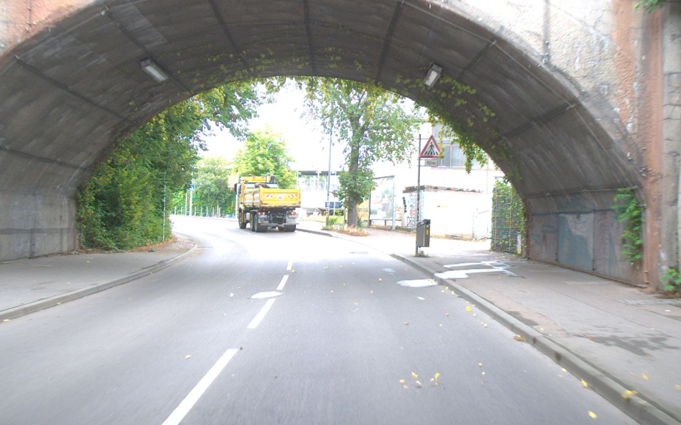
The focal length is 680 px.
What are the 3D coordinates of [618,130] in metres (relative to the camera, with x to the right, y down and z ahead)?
(5.16, -1.46, 12.40)

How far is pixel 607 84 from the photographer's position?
40.9 ft

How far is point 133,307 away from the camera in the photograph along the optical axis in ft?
36.6

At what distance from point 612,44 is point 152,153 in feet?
58.6

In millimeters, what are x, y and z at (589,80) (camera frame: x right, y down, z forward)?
(4621, -2342, 12460)

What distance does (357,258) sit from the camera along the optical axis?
869 inches

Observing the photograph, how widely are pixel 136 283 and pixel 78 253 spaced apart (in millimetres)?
6220

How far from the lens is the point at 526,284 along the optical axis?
43.7 feet

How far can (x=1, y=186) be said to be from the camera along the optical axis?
53.4ft

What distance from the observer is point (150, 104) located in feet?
63.9

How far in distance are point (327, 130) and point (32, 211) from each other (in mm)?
21874

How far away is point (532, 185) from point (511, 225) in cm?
455

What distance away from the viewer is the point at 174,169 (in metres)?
31.1

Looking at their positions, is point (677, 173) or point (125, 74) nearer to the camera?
point (677, 173)

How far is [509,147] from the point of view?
1850cm

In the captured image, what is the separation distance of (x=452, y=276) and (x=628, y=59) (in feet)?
18.4

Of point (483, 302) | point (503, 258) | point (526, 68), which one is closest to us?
point (483, 302)

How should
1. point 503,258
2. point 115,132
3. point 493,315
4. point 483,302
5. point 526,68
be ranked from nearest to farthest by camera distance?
point 493,315, point 483,302, point 526,68, point 115,132, point 503,258

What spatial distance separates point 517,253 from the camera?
73.6 feet

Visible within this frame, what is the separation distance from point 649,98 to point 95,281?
11467 millimetres

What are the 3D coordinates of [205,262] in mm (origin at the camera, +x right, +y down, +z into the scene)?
(-4282, 1510, 21693)

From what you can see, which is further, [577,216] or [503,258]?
[503,258]

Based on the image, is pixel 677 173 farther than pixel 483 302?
Yes
